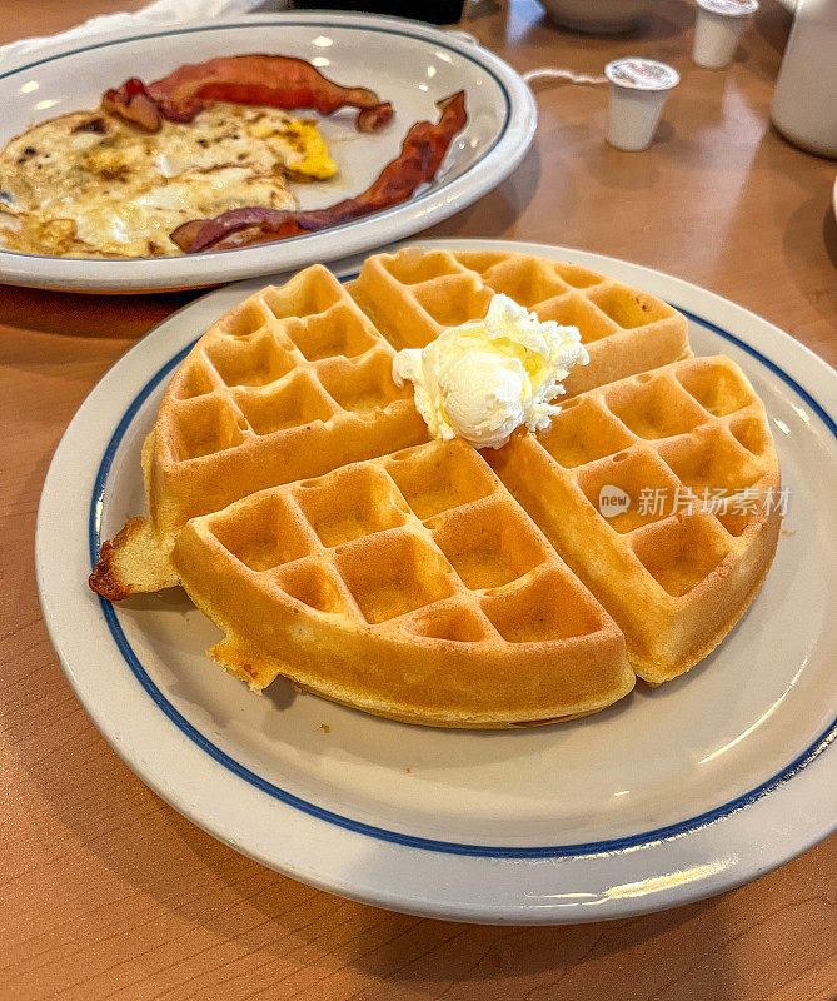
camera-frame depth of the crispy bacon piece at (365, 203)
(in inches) Approx. 19.5 inches
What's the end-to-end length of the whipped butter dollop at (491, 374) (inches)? Approx. 2.1 inches
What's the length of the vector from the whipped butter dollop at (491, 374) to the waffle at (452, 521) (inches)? Approx. 1.7 inches
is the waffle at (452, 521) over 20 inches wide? No
